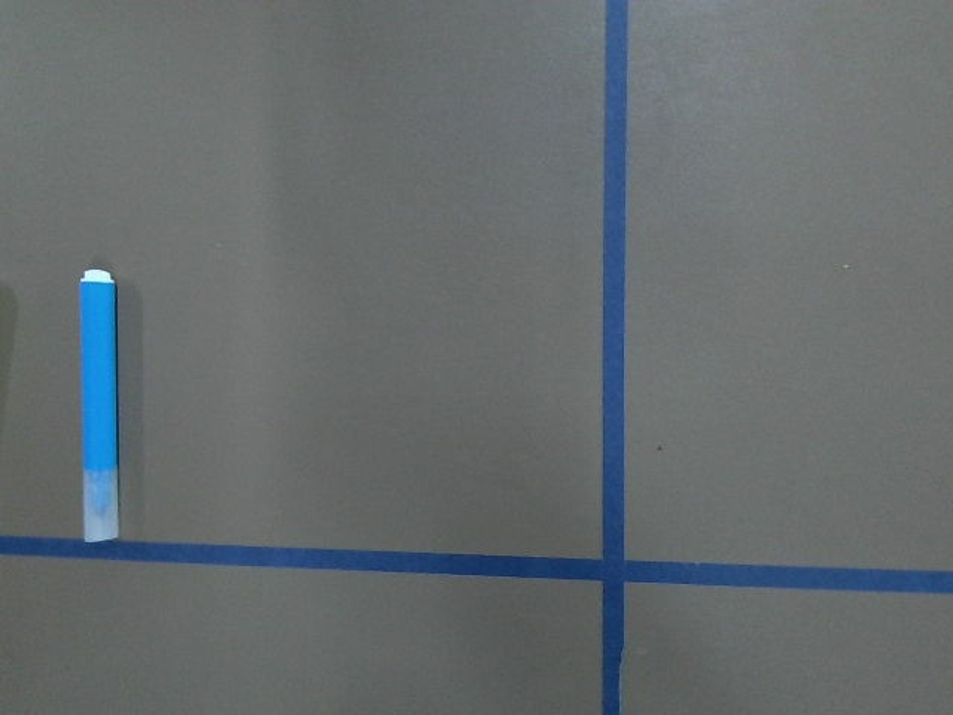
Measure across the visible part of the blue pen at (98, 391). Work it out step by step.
True size ≈ 13.4 cm
Edges: (97, 270), (101, 539)
Apparent size = √((101 − 97)² + (539 − 270)²) = 269 px
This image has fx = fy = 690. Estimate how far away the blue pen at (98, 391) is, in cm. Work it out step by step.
Distance from the camera = focal length × true size ÷ apparent size = 690 × 13.4 ÷ 269 = 34.4 cm
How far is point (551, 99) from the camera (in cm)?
32.1
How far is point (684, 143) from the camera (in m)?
0.31
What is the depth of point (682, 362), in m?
0.32
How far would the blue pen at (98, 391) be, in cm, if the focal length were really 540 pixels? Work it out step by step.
Distance from the camera = focal length × true size ÷ apparent size = 540 × 13.4 ÷ 269 = 26.9 cm
